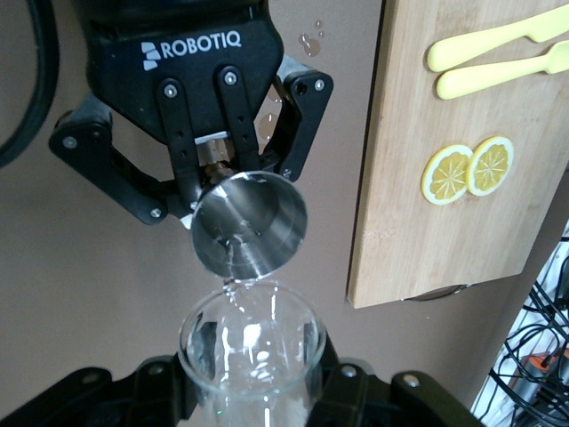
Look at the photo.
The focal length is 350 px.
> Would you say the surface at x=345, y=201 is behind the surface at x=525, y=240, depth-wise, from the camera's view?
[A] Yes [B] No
[B]
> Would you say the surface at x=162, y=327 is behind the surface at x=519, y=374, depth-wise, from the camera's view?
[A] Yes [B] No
[B]
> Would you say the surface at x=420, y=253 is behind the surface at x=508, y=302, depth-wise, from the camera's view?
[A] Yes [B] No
[B]
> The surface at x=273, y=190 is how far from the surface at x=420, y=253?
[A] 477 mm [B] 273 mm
[B]
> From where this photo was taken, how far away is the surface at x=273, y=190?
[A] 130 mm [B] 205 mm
[A]
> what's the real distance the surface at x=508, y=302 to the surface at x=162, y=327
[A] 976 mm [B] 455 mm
[B]
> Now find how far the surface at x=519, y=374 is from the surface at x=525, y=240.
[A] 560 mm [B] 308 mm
[B]
